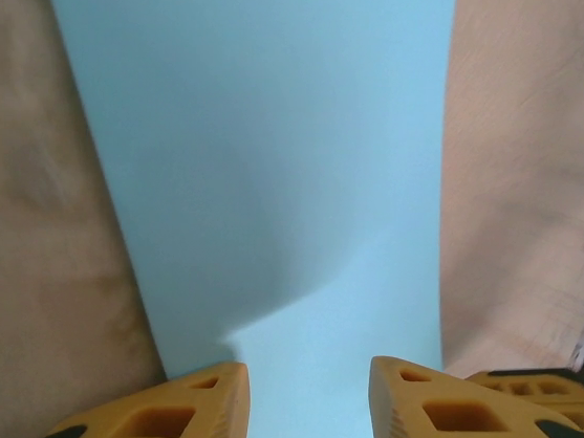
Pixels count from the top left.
> How much farther away does point x=358, y=95 sit than point x=438, y=401 (cm)? Number only.
2.7
> Which sits closer to the camera, point x=176, y=369 or point x=122, y=157, in this frame?
point x=122, y=157
> Let me know the depth of point x=324, y=41. I need it in cm. Number only.
8.4
> Quick check: how far is point x=198, y=345 from point x=152, y=190 (cm)? Number only.
3.8
> How far does point x=122, y=157 sit from point x=438, y=401 (cm)? Number only.
6.7
> If I'm looking through this camera, how far away is point x=152, y=190 (cm)? Number only.
7.0
